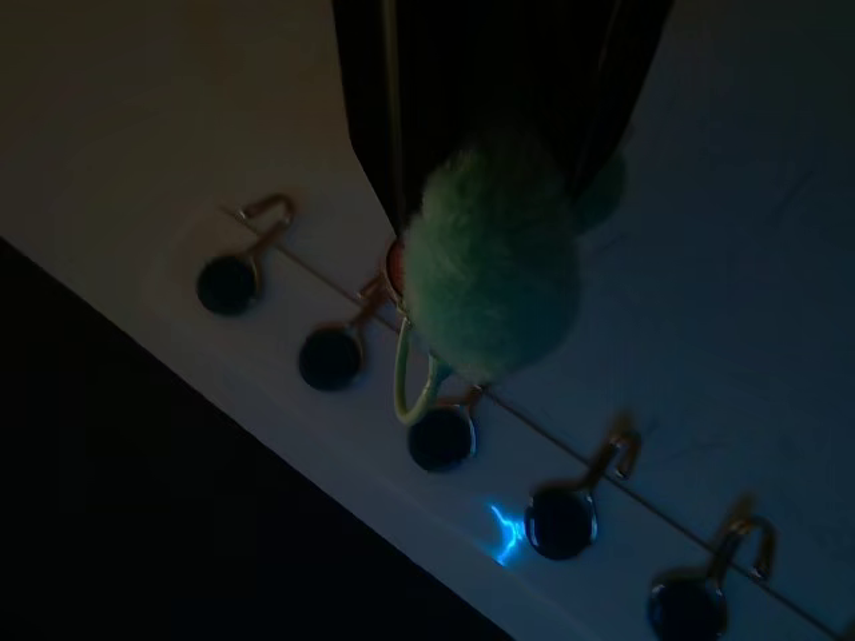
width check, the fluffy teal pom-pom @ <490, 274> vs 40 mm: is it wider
No.

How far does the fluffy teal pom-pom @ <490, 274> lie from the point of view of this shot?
~6.9 cm.

